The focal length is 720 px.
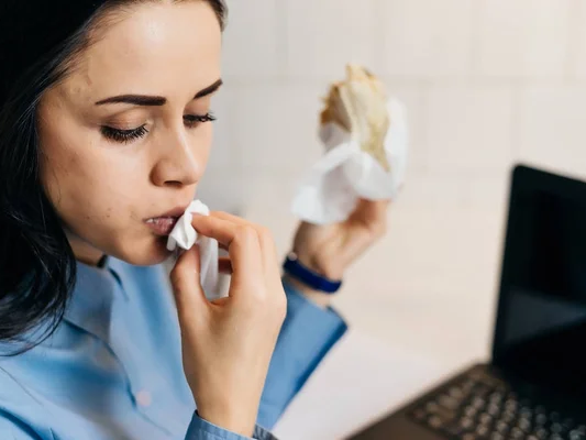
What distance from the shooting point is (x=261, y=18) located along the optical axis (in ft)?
3.51

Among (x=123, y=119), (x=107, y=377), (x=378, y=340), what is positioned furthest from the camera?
(x=378, y=340)

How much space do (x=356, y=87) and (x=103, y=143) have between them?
31cm

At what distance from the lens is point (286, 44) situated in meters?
1.10

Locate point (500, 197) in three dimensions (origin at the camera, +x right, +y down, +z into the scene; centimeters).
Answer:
(34, -4, 118)

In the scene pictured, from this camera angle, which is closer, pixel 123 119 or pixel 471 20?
pixel 123 119

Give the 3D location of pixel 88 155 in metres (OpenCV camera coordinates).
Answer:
(-0.15, -0.05, 0.52)

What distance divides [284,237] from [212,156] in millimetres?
177

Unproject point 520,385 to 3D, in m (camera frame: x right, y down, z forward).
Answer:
(0.26, 0.19, 0.81)

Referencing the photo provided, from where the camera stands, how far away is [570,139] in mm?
1130

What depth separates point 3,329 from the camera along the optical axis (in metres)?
0.58

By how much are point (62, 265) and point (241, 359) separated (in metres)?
0.18

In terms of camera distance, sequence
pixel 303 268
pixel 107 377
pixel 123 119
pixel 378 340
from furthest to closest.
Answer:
pixel 378 340
pixel 303 268
pixel 107 377
pixel 123 119

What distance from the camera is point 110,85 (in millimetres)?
504

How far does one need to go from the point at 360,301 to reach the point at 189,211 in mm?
539

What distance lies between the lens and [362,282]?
1.13 meters

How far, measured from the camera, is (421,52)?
110cm

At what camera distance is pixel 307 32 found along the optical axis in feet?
3.61

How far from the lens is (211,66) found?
549 millimetres

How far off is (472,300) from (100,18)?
74cm

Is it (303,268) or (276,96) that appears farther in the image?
(276,96)

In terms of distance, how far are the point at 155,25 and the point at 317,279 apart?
0.39 meters
